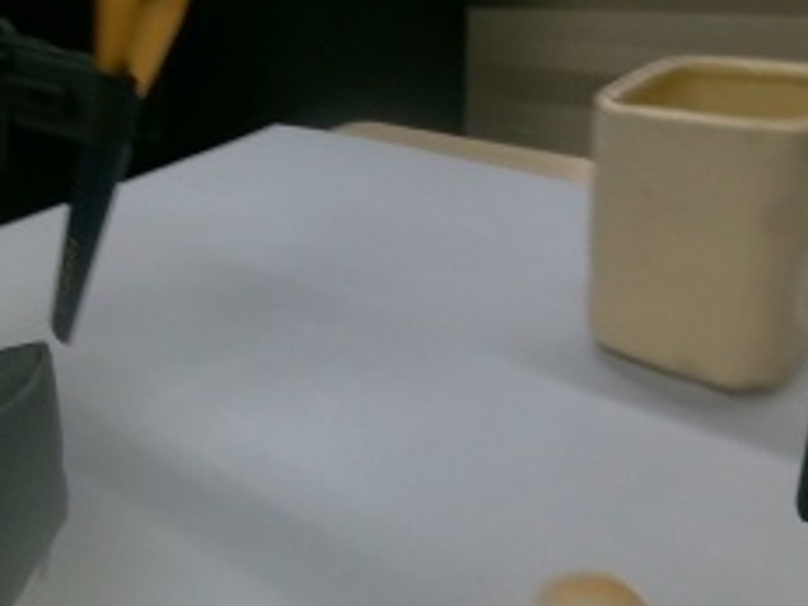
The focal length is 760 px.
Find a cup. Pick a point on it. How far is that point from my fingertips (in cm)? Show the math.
Where the fingertips would meet: pixel (418, 361), depth ≈ 11.2 cm
Cup: pixel (729, 134), depth ≈ 24.8 cm
Ahead = object depth - fingertip depth = 24.8 - 11.2 = 13.6 cm
Right of the fingertips ≈ 11.2 cm
Down from the fingertips ≈ -6.6 cm
Total distance = √(ahead² + right² + down²) = √(13.6² + 11.2² + (-6.6)²) = 18.8 cm
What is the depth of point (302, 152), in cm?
62.3
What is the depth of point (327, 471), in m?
0.28
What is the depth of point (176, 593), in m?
0.24
